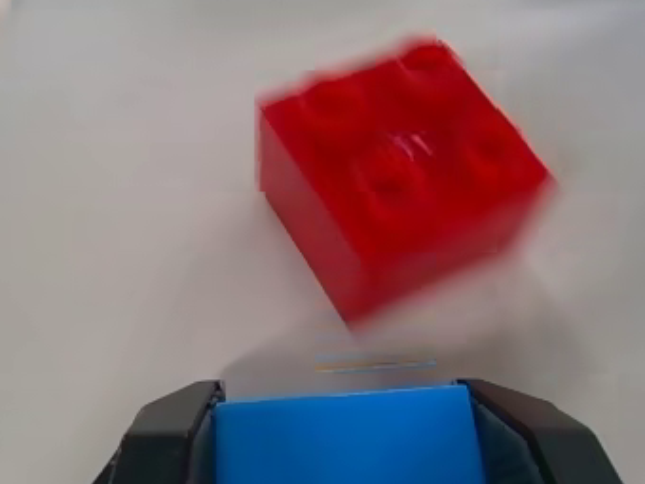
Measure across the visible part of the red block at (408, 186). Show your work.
Actual size ≈ 3.4 cm
Edges: (352, 69), (451, 275)
Apparent size = √((451 - 352)² + (275 - 69)²) = 229 px
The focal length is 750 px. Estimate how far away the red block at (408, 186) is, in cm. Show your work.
Distance from the camera = focal length · actual size / apparent size = 750 · 3.4 / 229 = 11.1 cm
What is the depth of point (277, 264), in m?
0.126
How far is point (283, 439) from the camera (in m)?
0.086
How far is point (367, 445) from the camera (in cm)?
8.6
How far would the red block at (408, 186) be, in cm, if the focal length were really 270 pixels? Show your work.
Distance from the camera = focal length · actual size / apparent size = 270 · 3.4 / 229 = 4.0 cm
